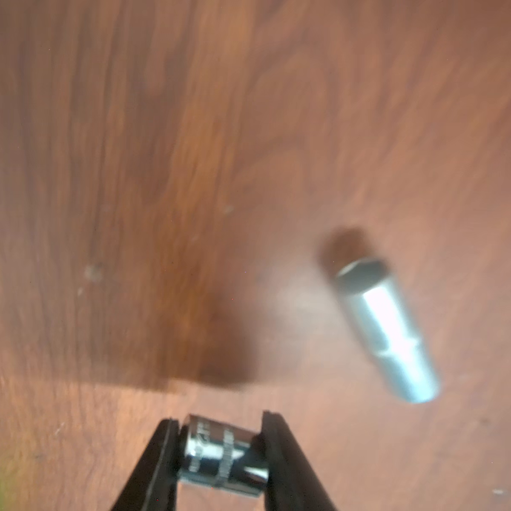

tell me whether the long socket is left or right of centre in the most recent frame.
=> right
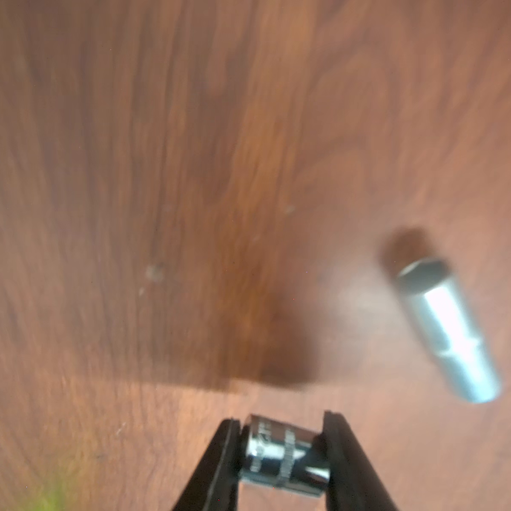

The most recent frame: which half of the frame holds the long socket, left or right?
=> right
